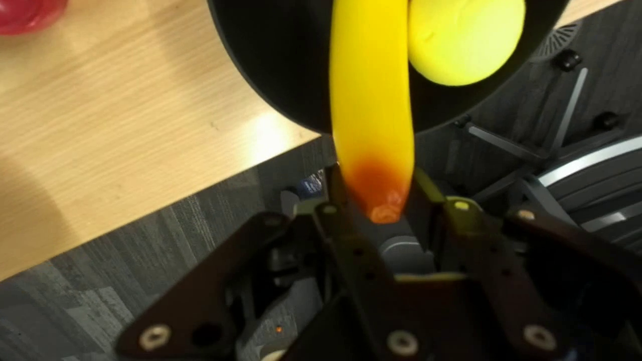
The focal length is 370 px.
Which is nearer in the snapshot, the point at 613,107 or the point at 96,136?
the point at 96,136

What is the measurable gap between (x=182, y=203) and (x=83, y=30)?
1.25 meters

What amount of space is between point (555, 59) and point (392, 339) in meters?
1.45

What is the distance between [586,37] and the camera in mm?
1193

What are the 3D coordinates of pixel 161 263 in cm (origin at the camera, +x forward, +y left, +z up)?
(157.3, 68.7, -34.9)

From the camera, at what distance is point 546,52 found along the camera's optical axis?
118.4cm

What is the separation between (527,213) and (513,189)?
1151mm

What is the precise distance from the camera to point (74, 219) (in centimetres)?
29.5

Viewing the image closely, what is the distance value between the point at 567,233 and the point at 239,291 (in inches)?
3.89

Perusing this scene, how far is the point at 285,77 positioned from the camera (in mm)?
197

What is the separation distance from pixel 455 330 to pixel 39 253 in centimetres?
35.6

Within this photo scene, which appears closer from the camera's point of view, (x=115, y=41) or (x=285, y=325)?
(x=115, y=41)

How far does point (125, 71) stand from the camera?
9.04 inches

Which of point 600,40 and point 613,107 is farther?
point 613,107

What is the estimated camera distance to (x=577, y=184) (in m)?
1.00

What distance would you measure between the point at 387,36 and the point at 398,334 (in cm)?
11.7

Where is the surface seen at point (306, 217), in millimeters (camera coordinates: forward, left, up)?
(127, 6, -12)

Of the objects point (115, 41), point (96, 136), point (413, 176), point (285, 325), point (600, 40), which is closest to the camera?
point (413, 176)

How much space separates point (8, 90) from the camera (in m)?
0.23

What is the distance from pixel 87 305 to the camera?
1668mm

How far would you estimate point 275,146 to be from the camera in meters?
0.28

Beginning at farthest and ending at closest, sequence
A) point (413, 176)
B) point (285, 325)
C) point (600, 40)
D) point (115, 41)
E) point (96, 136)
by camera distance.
point (285, 325) > point (600, 40) > point (96, 136) > point (115, 41) > point (413, 176)

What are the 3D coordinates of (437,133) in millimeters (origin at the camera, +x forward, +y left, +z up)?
(1360, -425, 183)
